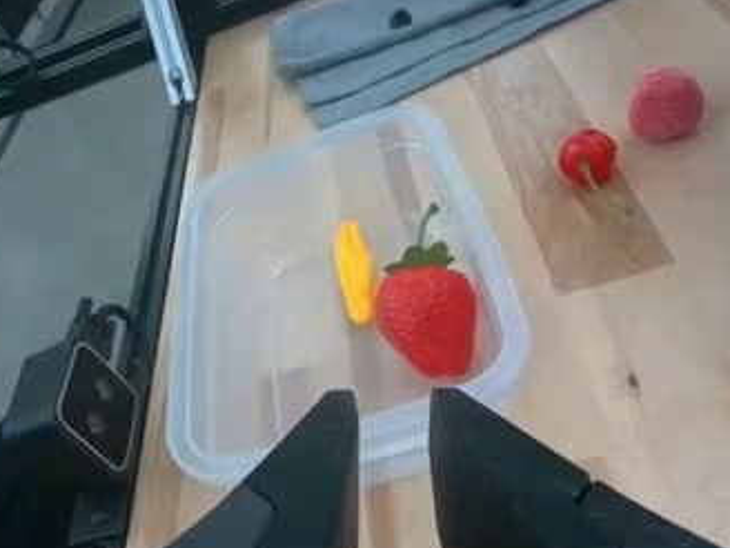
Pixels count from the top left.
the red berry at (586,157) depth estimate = 33 cm
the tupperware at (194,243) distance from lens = 31 cm
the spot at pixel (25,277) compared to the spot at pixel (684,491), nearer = The spot at pixel (684,491)
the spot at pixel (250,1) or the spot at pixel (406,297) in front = The spot at pixel (406,297)
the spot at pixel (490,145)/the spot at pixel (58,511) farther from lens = The spot at pixel (490,145)
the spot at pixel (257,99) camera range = 51 cm
